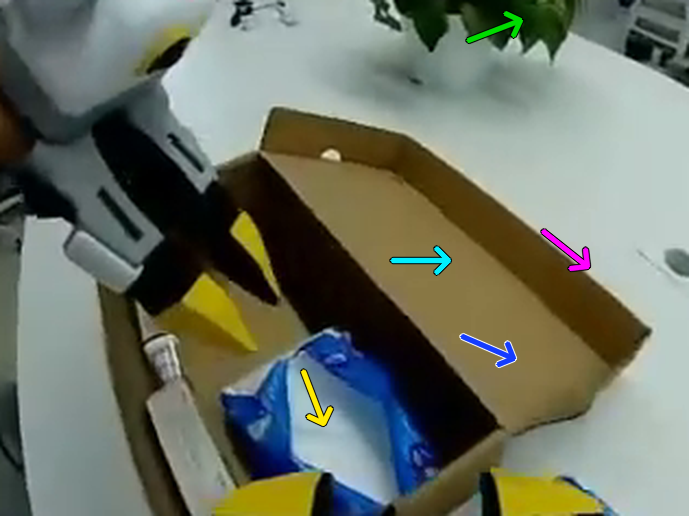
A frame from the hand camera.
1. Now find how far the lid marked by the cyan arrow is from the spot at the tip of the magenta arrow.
Approx. 15.0 cm.
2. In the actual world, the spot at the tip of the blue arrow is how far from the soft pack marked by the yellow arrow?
Approx. 11.3 cm.
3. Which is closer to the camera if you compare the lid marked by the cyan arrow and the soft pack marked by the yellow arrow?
The soft pack.
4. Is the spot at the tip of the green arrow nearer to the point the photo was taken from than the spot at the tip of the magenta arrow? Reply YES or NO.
NO.
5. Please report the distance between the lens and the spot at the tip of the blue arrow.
Approx. 24.1 cm.
